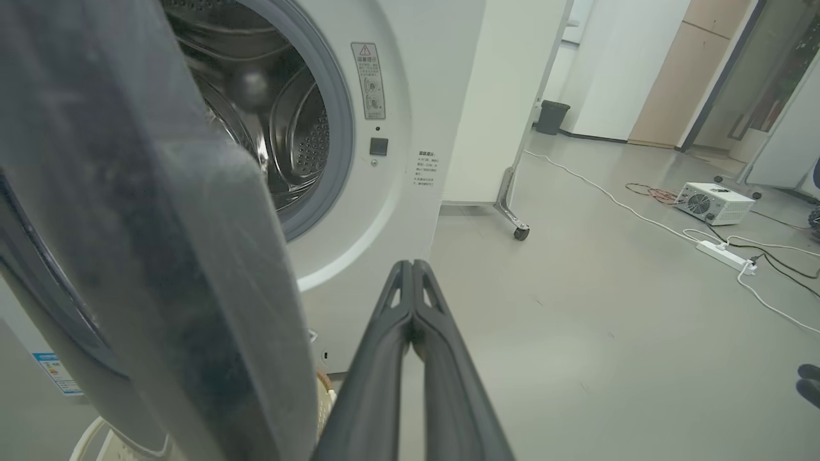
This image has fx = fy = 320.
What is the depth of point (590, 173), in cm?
218.2
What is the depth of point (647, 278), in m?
1.104
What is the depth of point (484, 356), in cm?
72.2
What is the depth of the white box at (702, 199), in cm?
168.8
